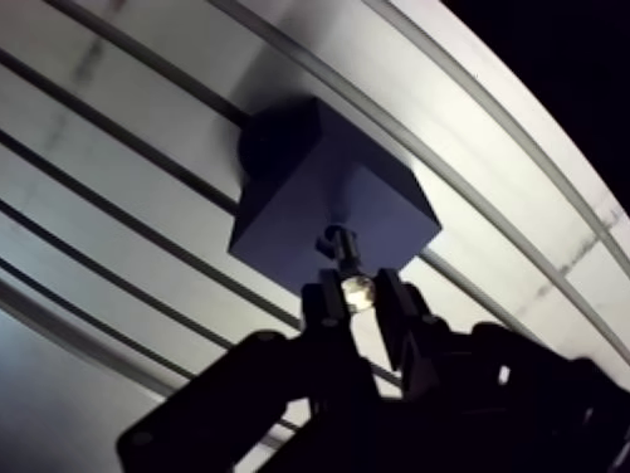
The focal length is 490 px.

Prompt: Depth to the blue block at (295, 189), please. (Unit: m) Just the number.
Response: 0.214

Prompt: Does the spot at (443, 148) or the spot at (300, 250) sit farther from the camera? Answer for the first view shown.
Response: spot at (443, 148)

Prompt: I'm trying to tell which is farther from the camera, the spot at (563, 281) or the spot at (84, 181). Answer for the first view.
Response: spot at (563, 281)

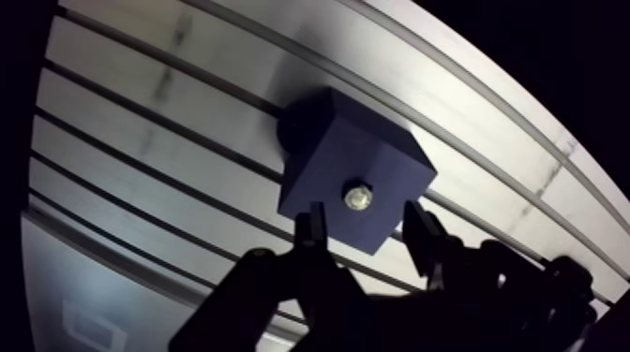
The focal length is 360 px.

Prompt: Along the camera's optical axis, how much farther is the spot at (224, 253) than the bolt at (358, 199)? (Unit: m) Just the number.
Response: 0.124

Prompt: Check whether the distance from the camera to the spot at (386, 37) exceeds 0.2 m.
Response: yep

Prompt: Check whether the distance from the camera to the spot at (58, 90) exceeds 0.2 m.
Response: yep

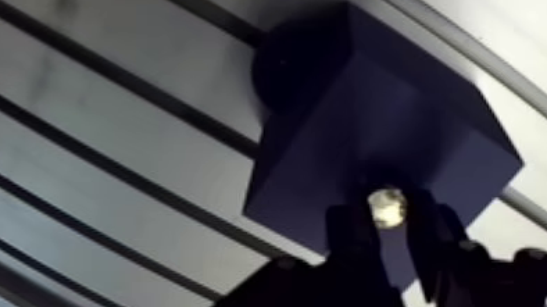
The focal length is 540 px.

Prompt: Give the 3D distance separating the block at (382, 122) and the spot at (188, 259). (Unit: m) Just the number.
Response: 0.168

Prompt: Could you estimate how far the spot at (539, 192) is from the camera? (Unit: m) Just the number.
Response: 0.259

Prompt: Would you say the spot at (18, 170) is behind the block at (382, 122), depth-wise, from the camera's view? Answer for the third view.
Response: yep

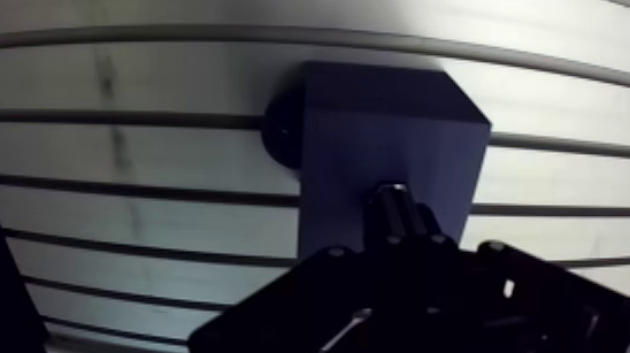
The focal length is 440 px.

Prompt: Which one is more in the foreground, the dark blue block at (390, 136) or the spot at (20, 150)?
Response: dark blue block at (390, 136)

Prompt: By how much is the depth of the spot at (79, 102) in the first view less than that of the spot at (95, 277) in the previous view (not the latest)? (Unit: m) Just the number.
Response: 0.053

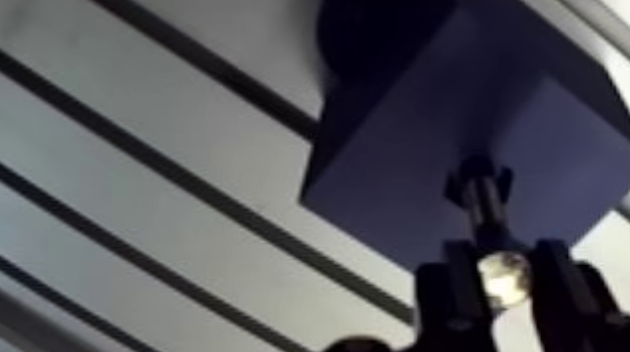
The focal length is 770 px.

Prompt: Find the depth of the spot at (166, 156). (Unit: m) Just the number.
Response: 0.310

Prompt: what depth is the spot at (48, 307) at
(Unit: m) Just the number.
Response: 0.356

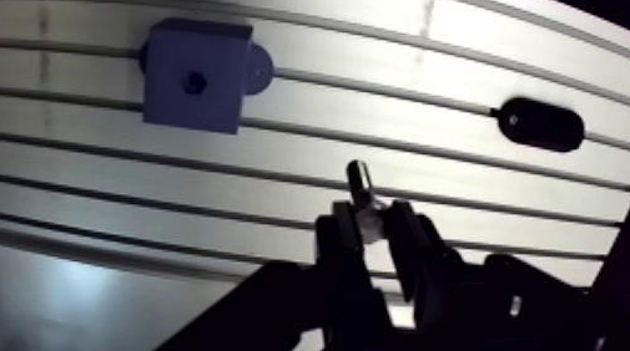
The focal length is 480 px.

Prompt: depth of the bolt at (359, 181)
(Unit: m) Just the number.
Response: 0.204

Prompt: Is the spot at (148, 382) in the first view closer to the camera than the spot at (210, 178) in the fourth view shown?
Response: nope

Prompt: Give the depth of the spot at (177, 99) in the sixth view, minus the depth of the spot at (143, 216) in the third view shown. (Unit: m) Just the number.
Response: 0.058

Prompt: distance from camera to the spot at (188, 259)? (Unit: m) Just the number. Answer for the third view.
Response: 0.299

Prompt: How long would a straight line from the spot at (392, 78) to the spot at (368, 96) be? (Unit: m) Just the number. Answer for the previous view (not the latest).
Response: 0.016

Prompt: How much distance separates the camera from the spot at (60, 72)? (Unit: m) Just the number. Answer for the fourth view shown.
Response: 0.221

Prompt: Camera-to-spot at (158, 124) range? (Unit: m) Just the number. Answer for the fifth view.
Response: 0.296

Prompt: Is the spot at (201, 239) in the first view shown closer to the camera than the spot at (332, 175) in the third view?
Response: nope

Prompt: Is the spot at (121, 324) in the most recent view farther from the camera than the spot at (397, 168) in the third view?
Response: yep

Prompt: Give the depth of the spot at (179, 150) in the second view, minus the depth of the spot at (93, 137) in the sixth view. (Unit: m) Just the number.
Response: -0.138

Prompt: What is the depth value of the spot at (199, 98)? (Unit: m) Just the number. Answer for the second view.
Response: 0.266

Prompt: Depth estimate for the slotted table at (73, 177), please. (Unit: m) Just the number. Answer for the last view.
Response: 0.442

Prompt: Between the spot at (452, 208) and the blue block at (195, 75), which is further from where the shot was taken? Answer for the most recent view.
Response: spot at (452, 208)

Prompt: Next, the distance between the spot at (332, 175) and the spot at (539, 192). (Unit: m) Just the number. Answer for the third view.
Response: 0.144

